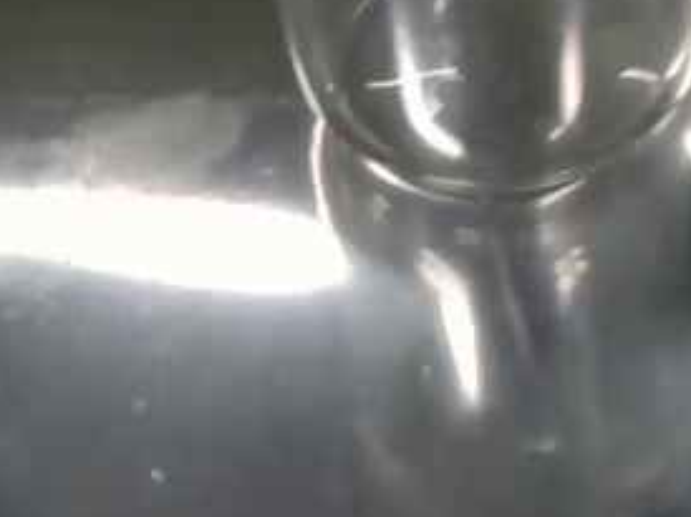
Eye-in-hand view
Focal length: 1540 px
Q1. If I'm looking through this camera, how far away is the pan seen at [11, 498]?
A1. 165 mm

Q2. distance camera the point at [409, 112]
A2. 187 mm

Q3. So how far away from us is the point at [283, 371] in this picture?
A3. 171 mm

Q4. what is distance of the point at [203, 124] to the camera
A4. 194 mm

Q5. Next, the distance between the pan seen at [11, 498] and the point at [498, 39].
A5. 78 mm

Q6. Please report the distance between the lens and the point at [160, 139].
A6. 193 mm

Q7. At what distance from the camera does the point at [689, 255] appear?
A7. 173 mm

